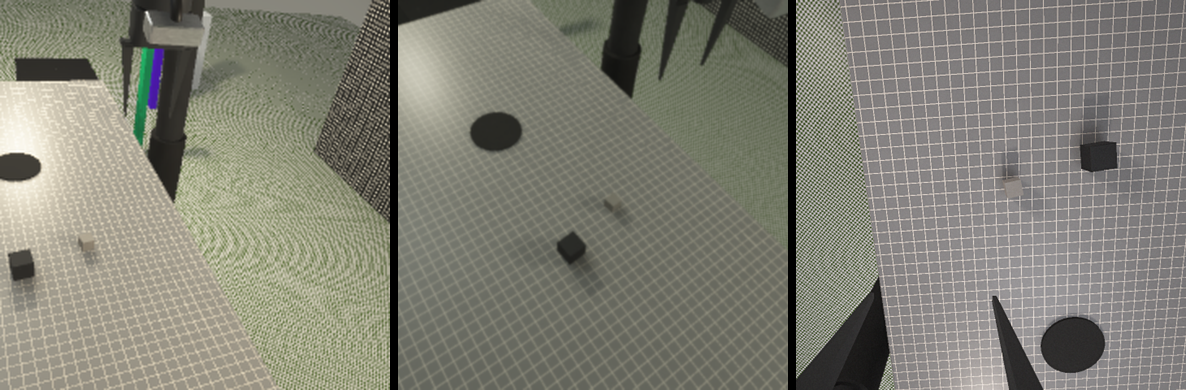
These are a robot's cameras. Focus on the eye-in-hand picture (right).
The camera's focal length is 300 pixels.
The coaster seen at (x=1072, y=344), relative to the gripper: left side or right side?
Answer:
right
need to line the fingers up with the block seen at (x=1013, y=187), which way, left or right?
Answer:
Right.
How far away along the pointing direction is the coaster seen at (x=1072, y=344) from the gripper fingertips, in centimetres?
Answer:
It's 24.6 cm.
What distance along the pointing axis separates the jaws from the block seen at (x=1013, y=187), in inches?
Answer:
It's 8.7 in.
